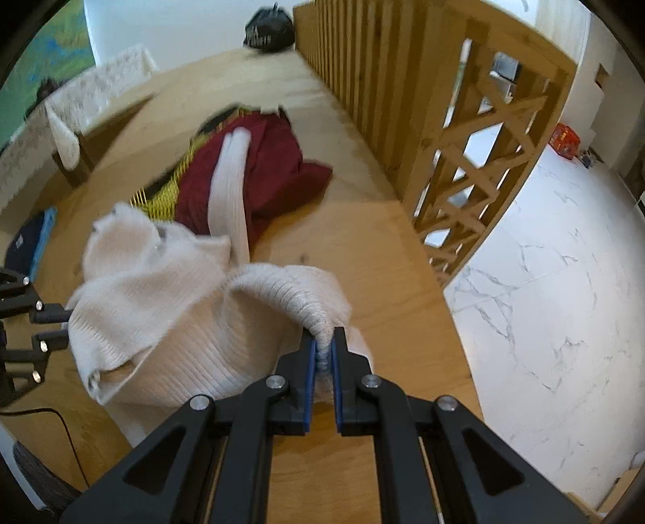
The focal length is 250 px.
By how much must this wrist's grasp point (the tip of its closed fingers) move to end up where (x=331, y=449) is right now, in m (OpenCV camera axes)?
(0.006, 0.115, 0.042)

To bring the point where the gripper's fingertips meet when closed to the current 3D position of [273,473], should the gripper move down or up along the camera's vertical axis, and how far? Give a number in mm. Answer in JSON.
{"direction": "down", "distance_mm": 139}

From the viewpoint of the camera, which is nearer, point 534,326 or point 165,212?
point 165,212

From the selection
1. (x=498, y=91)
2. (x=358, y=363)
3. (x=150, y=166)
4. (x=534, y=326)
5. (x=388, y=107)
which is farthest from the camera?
(x=534, y=326)

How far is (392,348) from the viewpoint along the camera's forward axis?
21.4 cm

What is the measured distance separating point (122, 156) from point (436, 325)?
737mm

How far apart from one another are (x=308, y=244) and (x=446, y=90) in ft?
0.72

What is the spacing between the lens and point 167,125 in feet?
1.56

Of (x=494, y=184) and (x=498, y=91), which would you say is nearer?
(x=498, y=91)

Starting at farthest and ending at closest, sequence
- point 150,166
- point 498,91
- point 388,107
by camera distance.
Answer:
point 150,166 > point 388,107 > point 498,91

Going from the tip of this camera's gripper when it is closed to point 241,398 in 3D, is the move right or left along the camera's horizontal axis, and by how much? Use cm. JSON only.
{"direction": "left", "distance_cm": 2.7}

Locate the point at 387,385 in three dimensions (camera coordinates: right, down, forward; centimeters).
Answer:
(2.1, 3.8, 7.4)

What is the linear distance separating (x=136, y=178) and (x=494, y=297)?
1.04 m

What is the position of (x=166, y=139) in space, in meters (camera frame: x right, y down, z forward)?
(-0.361, -0.297, 0.431)

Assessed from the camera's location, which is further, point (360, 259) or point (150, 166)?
point (150, 166)

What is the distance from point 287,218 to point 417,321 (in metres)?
0.18

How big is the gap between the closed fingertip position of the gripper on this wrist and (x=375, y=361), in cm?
10.2

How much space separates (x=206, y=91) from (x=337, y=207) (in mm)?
699

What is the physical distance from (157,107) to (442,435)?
1.03 meters

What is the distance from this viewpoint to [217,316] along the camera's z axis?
13.4 centimetres

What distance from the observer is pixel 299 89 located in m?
0.52

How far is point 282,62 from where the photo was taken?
720 mm

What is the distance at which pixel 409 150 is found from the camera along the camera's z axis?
25.7cm

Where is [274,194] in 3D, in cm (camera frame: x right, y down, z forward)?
(-5.6, -8.5, 27.3)

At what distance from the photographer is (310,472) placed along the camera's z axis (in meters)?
0.16

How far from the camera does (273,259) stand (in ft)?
0.86

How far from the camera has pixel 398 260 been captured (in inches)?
10.23
